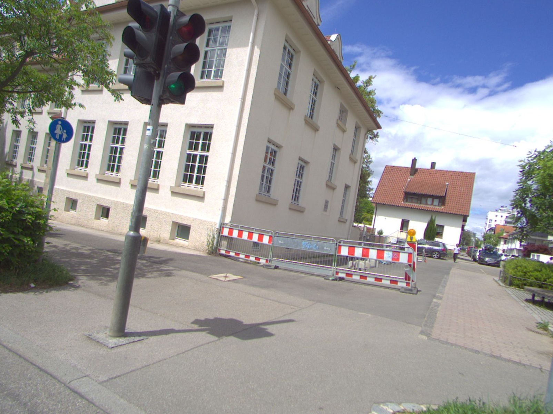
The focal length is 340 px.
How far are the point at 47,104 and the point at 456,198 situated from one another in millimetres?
38730

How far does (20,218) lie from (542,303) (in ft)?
46.2

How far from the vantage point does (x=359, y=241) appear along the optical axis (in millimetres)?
27448

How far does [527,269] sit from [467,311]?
9539 millimetres

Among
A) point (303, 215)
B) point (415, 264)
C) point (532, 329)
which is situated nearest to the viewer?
point (532, 329)

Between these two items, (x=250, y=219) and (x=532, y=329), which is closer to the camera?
(x=532, y=329)

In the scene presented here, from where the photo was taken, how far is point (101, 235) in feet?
43.2

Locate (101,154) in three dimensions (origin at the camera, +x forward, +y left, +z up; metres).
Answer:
(15.60, 8.06, 2.30)

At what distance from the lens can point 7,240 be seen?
4.81 m

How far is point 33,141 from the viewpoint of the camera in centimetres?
2566

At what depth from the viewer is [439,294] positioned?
30.5 feet

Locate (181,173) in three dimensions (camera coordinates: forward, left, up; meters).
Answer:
(13.40, 3.73, 1.28)

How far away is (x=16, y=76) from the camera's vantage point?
6.46m

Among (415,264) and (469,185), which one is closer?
(415,264)

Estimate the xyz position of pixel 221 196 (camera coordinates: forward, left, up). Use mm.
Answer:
(12128, 1982, 362)

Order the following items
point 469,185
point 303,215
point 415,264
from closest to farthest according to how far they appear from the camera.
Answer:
point 415,264, point 303,215, point 469,185

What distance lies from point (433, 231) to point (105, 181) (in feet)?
104

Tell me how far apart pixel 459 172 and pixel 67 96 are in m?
41.7

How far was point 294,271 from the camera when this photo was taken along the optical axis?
35.7ft

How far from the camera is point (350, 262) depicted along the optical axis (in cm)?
1626

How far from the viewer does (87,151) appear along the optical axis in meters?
16.5

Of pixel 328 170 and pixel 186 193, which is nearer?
pixel 186 193

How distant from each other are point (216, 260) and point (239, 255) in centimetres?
106
